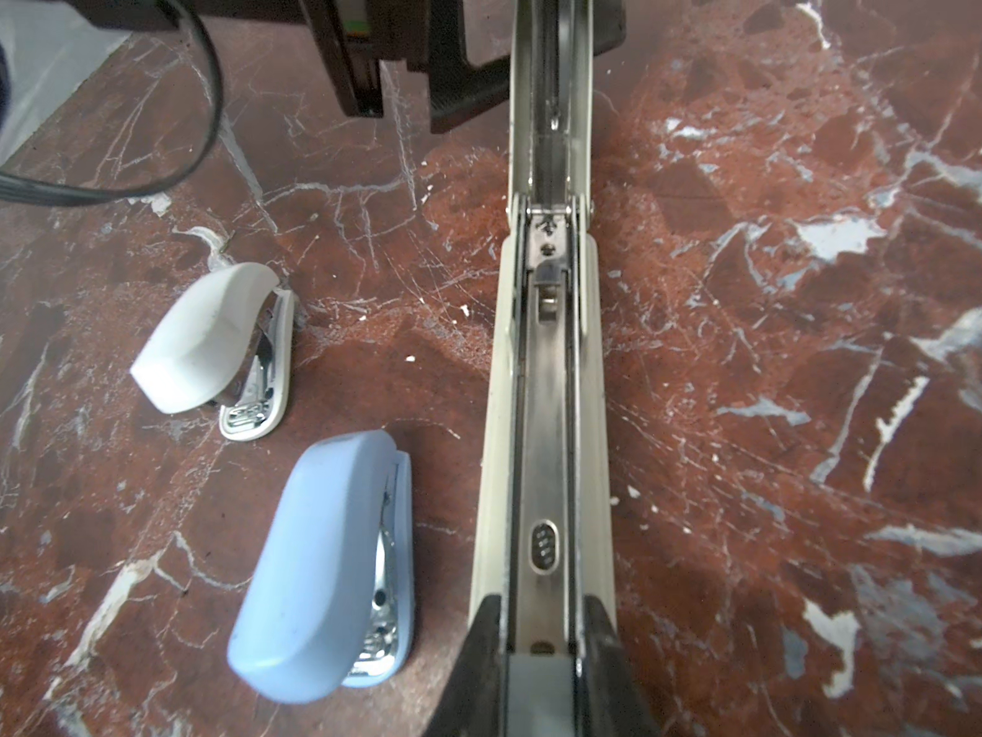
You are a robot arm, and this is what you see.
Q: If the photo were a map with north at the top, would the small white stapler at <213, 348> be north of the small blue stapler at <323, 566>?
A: yes
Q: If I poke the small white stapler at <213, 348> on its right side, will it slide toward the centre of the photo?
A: no
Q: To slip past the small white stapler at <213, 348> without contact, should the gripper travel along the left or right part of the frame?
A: right
